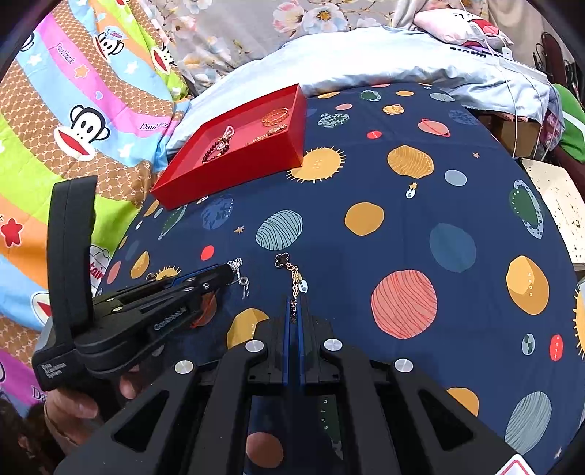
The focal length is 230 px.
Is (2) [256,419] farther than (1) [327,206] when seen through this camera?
No

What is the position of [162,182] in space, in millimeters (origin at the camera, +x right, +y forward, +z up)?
(-221, 325, 108)

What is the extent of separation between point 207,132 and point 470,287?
0.541 m

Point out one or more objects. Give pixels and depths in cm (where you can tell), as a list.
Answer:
- gold chain bracelet (295, 280)
- black clover charm (282, 259): 19.3 cm
- colourful monkey-print blanket (73, 110)

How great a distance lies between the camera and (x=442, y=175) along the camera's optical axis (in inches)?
7.02

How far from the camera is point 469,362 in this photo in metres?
0.094

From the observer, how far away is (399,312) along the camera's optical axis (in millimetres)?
132

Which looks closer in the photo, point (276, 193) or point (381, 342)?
point (381, 342)

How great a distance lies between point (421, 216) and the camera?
0.164 metres

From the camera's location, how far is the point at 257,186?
27.0cm

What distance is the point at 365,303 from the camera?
14.5 cm

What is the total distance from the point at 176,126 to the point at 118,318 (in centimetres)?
73.7

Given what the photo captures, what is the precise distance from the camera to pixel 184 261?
0.807ft

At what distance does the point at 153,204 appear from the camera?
40.0cm

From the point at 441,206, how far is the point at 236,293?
19.4cm

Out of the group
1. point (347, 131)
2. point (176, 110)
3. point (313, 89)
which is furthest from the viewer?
point (176, 110)

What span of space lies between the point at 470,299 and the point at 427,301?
33 millimetres

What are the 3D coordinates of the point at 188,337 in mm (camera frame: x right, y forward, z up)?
(-97, 182, -85)
